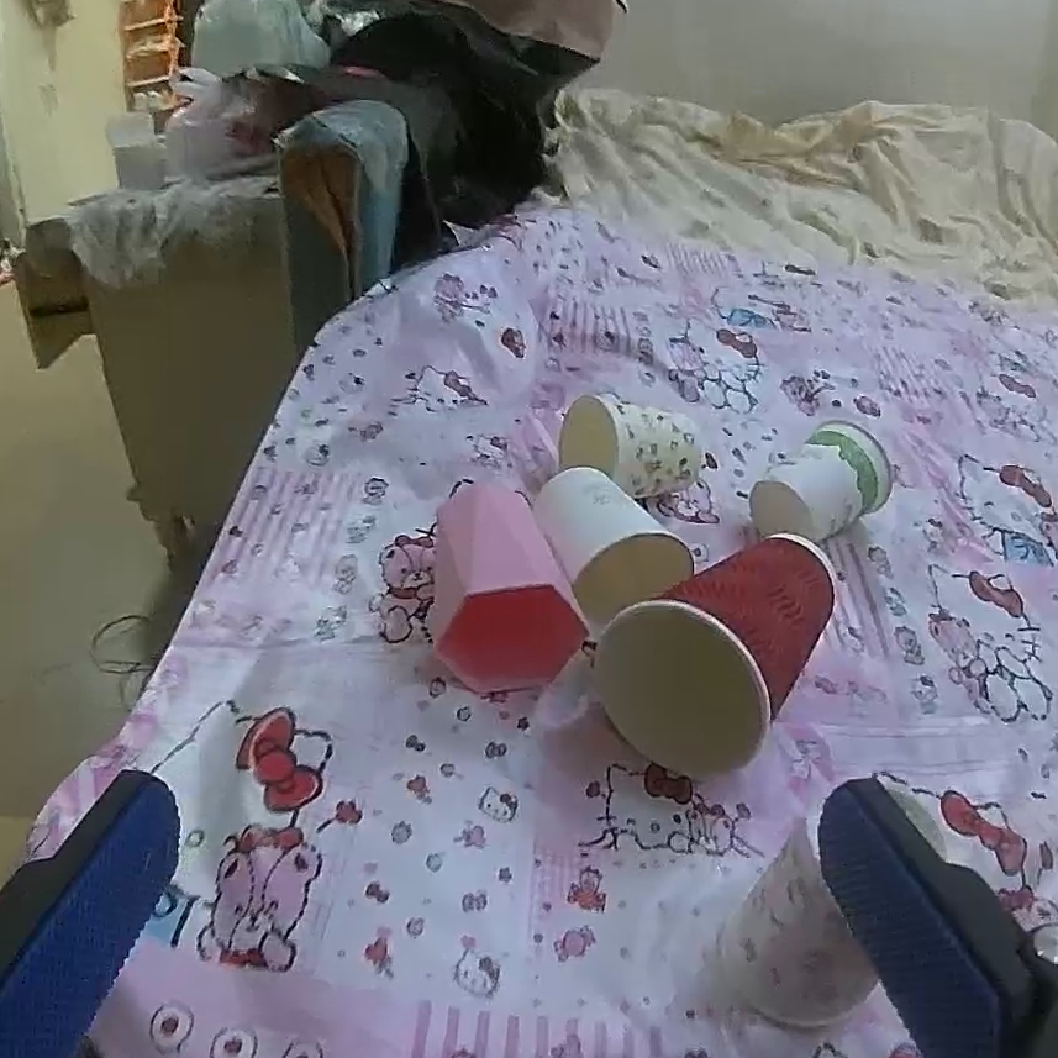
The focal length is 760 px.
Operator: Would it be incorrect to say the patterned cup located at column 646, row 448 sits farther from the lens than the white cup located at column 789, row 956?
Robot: no
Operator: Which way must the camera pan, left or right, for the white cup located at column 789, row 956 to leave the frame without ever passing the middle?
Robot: left
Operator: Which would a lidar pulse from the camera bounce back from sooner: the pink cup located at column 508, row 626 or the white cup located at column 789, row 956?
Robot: the white cup
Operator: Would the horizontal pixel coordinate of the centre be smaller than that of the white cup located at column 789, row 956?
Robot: yes
